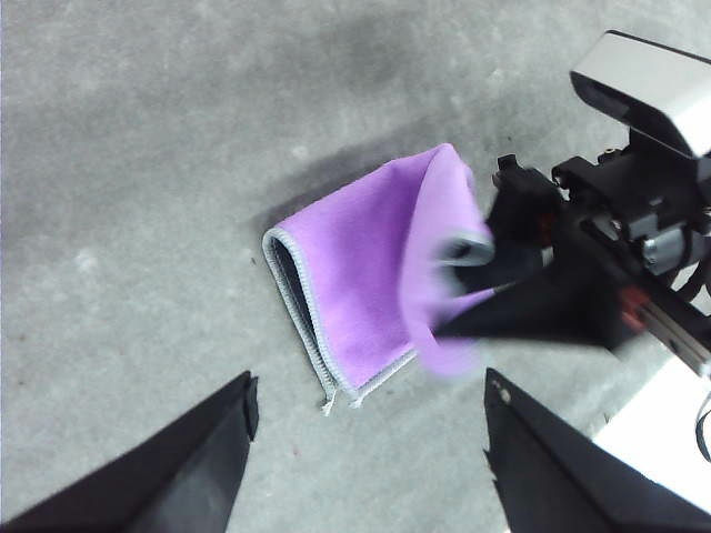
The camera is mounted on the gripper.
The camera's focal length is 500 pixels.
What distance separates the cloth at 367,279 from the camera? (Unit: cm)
Close to 30.1 centimetres.
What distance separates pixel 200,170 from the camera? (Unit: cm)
Pixel 200,170 sits about 27.1 centimetres away.
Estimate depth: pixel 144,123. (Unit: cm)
25.7 centimetres or so.
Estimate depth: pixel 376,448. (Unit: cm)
Maybe 32.0 centimetres.
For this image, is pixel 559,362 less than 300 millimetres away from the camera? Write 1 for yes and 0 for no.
0
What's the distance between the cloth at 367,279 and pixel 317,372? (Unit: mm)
About 63 millimetres, straight-line.
